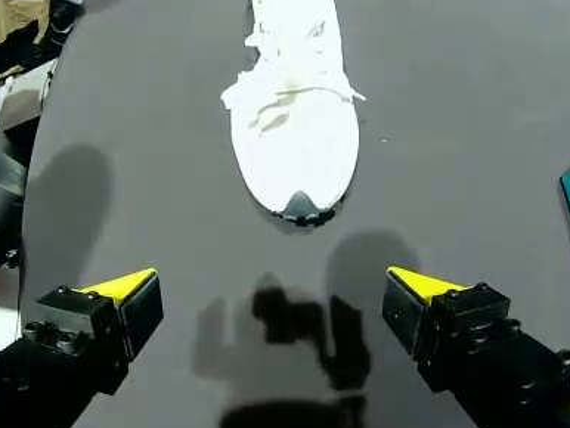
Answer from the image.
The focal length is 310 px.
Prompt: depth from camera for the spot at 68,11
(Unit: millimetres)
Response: 1170 mm

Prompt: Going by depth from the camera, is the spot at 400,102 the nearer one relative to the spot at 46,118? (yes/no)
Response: Yes

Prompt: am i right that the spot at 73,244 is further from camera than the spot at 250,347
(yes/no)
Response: Yes

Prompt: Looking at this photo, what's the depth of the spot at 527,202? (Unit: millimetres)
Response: 238 mm

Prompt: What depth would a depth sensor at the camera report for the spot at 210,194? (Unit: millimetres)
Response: 273 mm

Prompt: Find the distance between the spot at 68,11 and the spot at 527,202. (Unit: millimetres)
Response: 2055 mm

